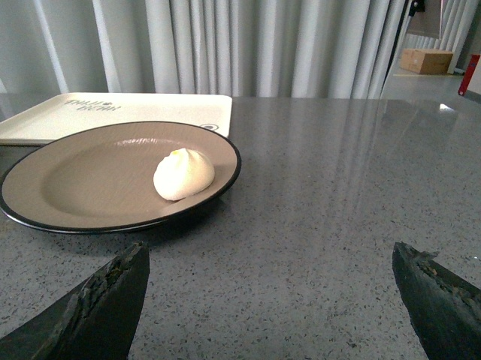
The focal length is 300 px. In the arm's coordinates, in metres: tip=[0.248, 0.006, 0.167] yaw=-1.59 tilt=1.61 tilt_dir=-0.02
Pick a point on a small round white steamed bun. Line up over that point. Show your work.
Small round white steamed bun: pixel (183, 173)
Spot straight below the gripper: below the image
Error right in the image ~ -0.059 m
Error up in the image ~ 0.154 m
Image right, in the arm's axes = (cos(yaw), sin(yaw)) = (cos(-1.59), sin(-1.59)) = (-0.019, -1.000)
Image up, in the arm's axes = (-sin(yaw), cos(yaw)) = (1.000, -0.019)
Move = error right * image right + error up * image up = -0.059 * (-0.019, -1.000) + 0.154 * (1.000, -0.019) = (0.155, 0.056) m
Goal = tip + move = (0.248, 0.006) + (0.155, 0.056) = (0.403, 0.062) m
Distance to move = sqrt(0.155**2 + 0.056**2) = 0.165 m
Already lined up (within 0.02 m)? 0.165 >= 0.02, so no
